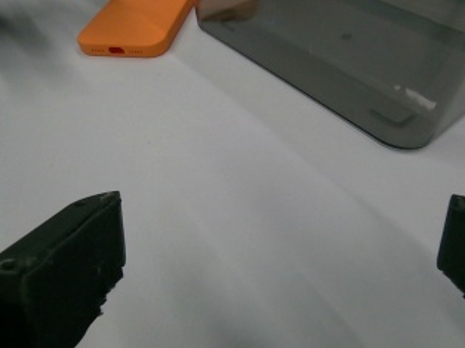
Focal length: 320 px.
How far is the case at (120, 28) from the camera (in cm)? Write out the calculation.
True size ≈ 8.1 cm
Endpoints: (83, 28), (179, 28)
Size in the image = 179 − 83 = 96 px
Distance = focal length × true size ÷ size in the image = 320 × 8.1 ÷ 96 = 27.0 cm
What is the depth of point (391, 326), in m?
0.125
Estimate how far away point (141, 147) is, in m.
0.193
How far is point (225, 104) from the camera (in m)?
0.215
